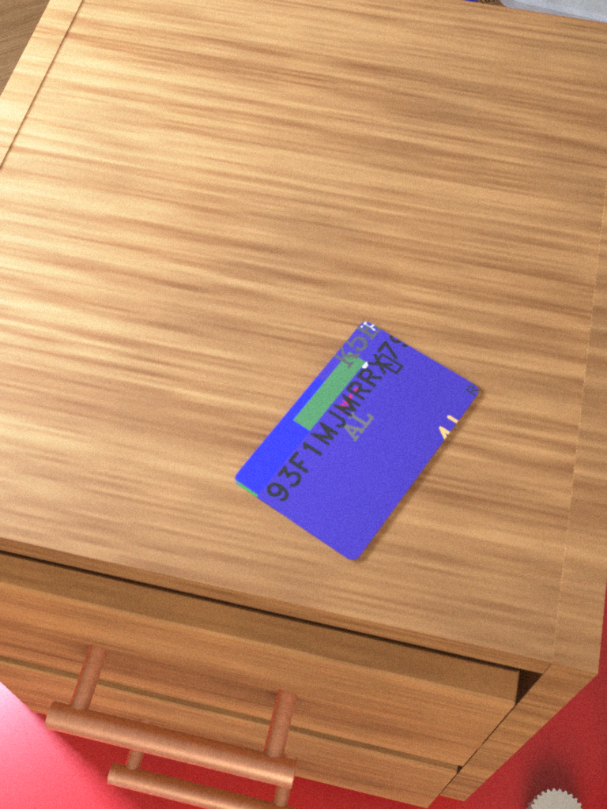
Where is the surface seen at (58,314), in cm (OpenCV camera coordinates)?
(-9.8, -3.6, 40.1)

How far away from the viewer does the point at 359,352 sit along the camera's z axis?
1.286ft

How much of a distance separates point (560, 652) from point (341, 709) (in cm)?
11.3

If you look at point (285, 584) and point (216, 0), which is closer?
point (285, 584)

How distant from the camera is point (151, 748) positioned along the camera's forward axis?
396 mm

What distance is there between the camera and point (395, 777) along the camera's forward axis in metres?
0.520

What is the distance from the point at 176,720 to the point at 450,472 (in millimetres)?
242

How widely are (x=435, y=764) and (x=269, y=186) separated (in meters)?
0.278

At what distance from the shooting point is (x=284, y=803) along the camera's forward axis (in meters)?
0.524

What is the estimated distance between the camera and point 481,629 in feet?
1.117

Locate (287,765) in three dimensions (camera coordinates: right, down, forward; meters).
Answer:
(-0.006, 0.140, 0.391)

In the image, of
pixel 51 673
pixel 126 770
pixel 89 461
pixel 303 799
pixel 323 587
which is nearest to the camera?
pixel 323 587

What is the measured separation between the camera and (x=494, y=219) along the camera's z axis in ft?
1.394

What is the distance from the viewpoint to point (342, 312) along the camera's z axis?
0.402m

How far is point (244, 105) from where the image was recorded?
17.95 inches

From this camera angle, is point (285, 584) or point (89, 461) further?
point (89, 461)
